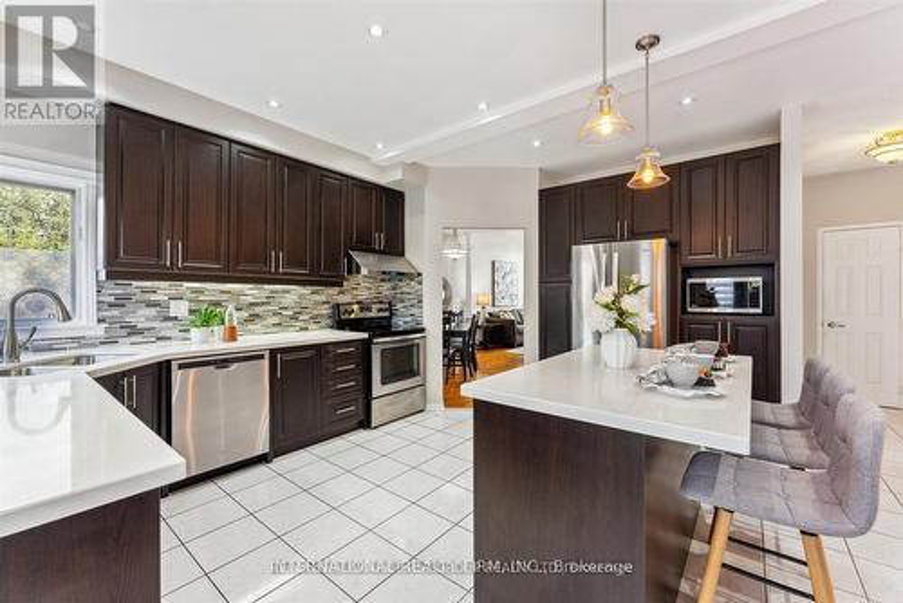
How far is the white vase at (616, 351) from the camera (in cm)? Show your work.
Endpoints: (618, 328), (618, 369)
True size ≈ 20.9 cm
Size in pixels = 369 - 328 = 41 px
Focal length ≈ 400 px
Depth = focal length * true size / size in pixels = 400 * 20.9 / 41 = 203.9 cm
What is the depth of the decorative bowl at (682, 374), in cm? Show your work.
Endpoints: (664, 371), (700, 371)
True size ≈ 13.9 cm
Size in pixels = 700 - 664 = 36 px
Depth = focal length * true size / size in pixels = 400 * 13.9 / 36 = 154.4 cm
